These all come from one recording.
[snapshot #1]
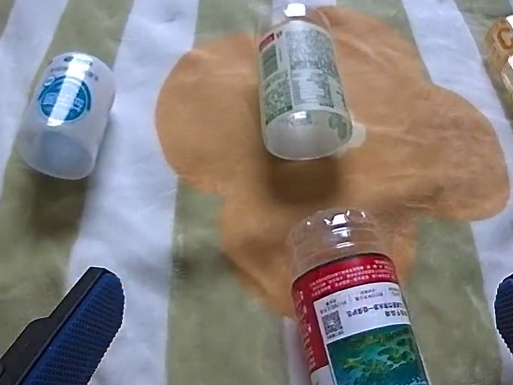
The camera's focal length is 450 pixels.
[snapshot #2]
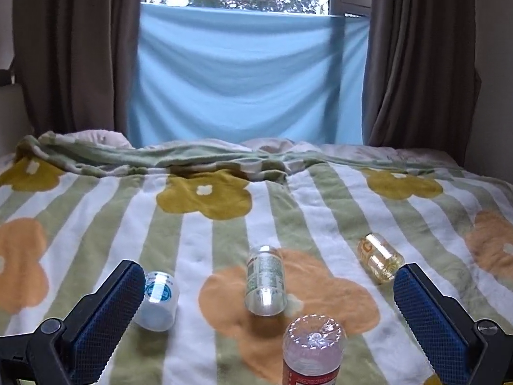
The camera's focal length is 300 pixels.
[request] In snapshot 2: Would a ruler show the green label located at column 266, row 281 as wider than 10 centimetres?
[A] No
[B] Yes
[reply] [A] No
